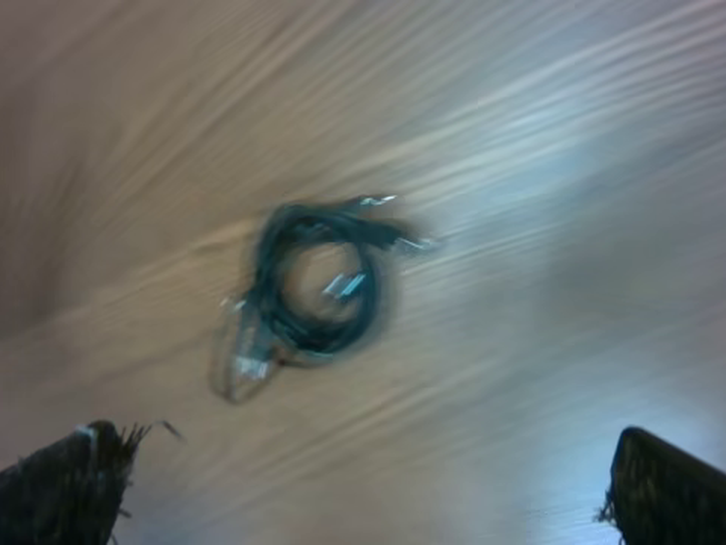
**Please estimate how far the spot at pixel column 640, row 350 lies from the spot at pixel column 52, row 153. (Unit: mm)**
~513 mm.

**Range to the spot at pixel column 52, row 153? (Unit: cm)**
~45.7 cm.

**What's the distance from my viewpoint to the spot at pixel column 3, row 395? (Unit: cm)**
~51.3 cm.

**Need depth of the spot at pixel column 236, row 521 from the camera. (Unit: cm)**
~43.0 cm.

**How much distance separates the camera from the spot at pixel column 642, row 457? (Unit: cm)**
~8.3 cm.

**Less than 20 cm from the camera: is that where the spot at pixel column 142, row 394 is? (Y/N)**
N.

